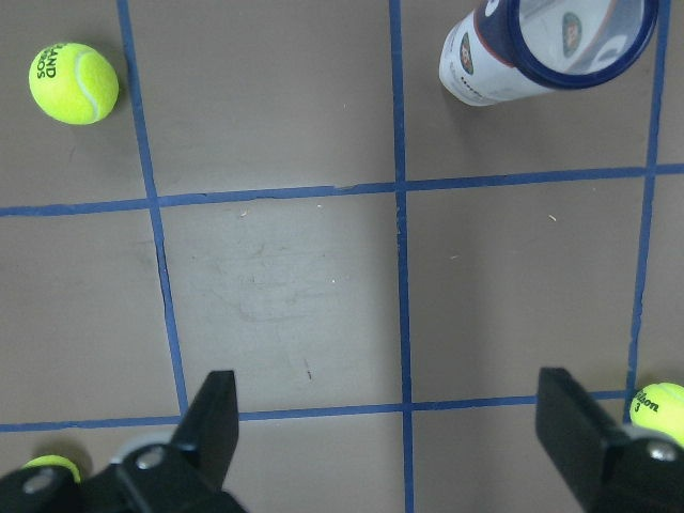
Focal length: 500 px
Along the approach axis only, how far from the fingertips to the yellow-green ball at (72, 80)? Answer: 267 mm.
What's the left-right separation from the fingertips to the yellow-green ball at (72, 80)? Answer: Left by 241 mm.
